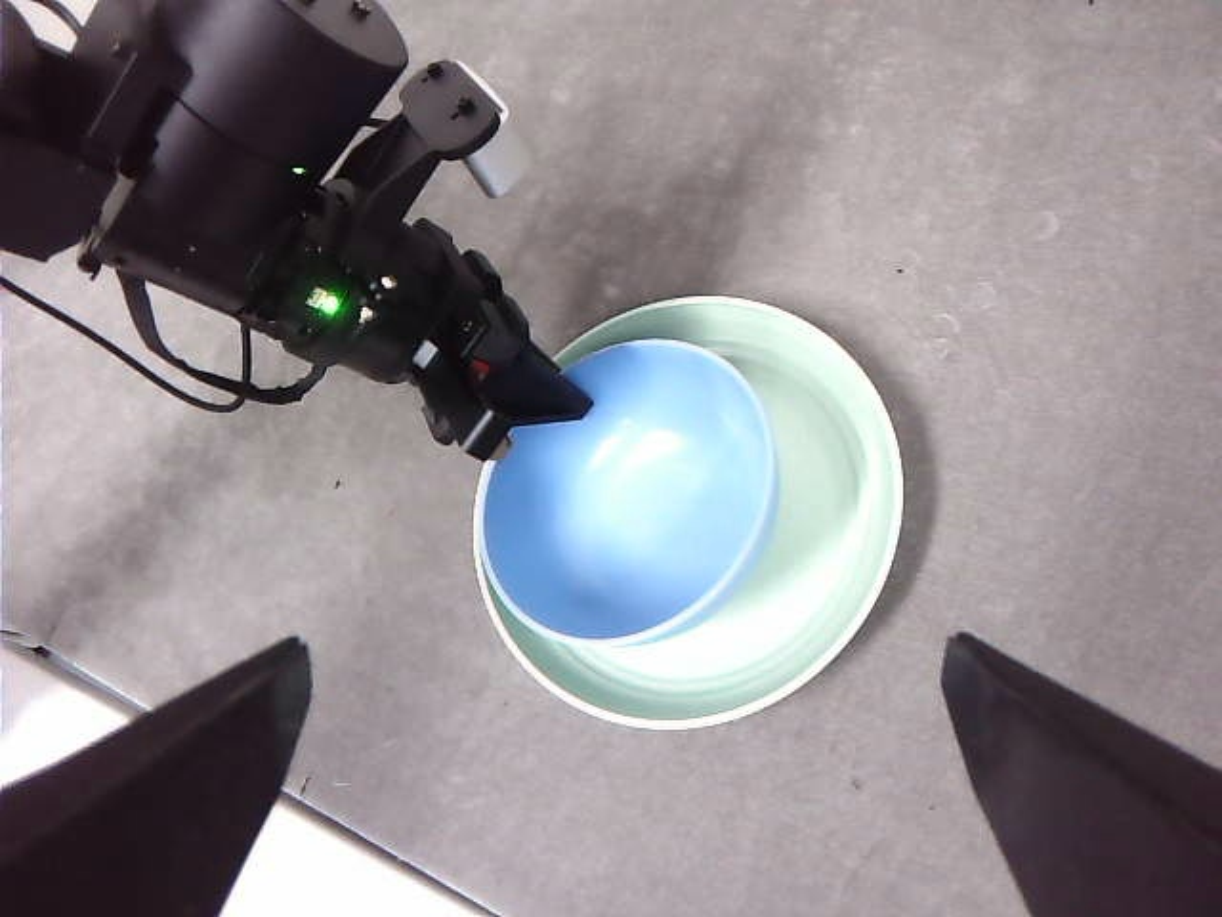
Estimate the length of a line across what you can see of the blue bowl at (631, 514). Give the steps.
Physical span ~ 13.5 cm
Opposite edges: (528, 623), (737, 375)
Span in pixels = sqrt((737 - 528)**2 + (623 - 375)**2) = 324 px
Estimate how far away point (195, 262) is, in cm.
27.3
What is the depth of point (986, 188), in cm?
40.5
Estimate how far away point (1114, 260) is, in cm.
37.3
